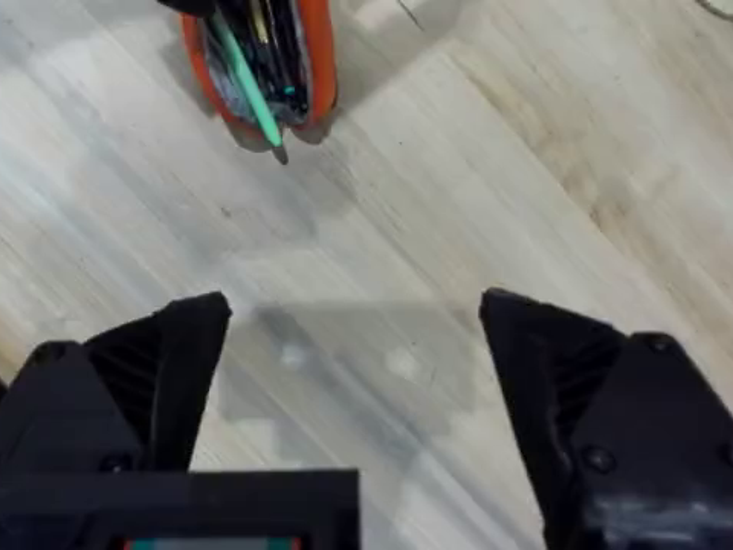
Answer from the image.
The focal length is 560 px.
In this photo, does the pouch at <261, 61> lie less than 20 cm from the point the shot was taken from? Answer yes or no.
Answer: no
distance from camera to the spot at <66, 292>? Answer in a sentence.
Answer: The spot at <66, 292> sits about 39.7 cm away.
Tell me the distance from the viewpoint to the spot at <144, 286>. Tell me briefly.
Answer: 40.5 cm or so.
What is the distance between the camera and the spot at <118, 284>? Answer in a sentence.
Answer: It's roughly 40.2 cm from the lens.
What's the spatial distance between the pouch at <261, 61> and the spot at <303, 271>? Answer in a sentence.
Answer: That's roughly 15.2 cm.
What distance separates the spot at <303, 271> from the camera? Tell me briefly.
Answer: 42.3 cm or so.
